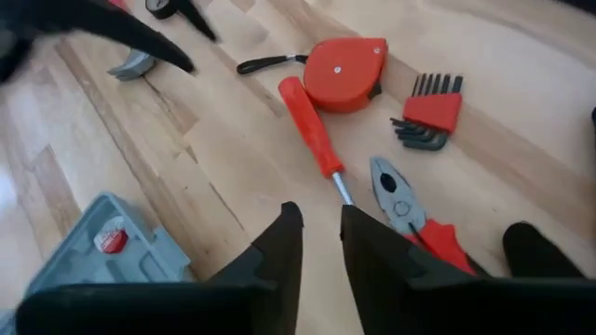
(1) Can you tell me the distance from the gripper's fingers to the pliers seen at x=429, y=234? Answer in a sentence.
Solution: The distance separating the pliers seen at x=429, y=234 from the fingertips is 10.2 centimeters.
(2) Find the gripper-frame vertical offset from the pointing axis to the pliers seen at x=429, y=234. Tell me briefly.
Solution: Shift 4.5 centimeters down.
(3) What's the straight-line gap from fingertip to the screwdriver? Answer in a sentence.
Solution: Right now, the screwdriver is 13.4 centimeters from the gripper tips.
